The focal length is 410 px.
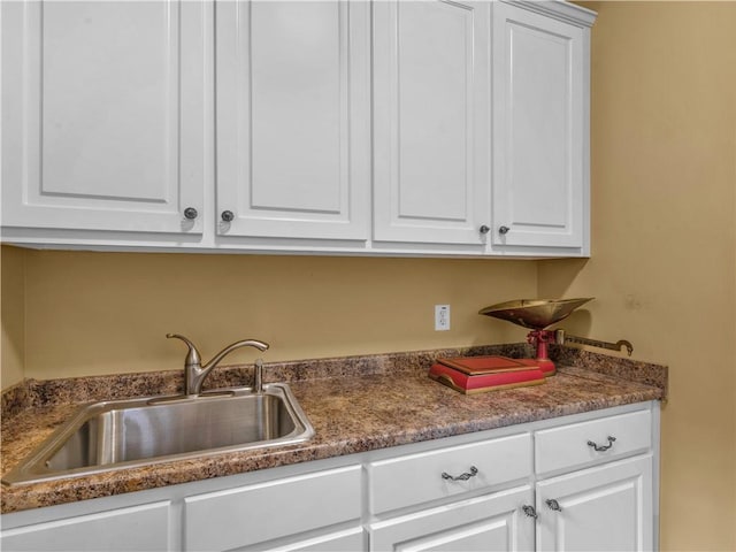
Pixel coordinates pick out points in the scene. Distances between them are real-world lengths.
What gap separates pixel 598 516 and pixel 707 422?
1.54 feet

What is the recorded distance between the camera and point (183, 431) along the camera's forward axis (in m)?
1.27

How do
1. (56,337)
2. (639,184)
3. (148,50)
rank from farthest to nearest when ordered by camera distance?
(639,184)
(56,337)
(148,50)

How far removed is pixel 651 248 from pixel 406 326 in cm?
95

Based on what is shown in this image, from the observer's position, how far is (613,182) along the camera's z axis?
1629 millimetres

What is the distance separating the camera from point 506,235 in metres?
1.51

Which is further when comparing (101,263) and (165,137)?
(101,263)

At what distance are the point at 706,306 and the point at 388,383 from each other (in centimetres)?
108

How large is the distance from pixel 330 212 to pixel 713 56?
1.33 meters

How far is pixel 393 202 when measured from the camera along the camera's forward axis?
52.5 inches

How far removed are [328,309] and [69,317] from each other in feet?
2.73

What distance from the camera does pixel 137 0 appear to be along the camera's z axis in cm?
106

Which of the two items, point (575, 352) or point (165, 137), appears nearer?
point (165, 137)

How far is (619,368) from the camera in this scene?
5.28 ft

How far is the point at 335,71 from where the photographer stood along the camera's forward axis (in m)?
1.25

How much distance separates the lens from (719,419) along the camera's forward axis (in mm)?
1322

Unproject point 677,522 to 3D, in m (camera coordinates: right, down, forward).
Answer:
(1.06, 0.85, 1.42)

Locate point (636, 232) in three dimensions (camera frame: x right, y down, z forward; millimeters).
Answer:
(1006, -162, 1554)

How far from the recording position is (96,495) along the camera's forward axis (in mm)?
799

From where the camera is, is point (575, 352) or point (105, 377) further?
point (575, 352)

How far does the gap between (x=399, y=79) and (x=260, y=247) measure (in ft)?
2.30

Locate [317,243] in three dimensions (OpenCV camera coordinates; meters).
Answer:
(-0.15, -0.10, 1.25)

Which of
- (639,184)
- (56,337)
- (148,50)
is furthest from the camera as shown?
(639,184)
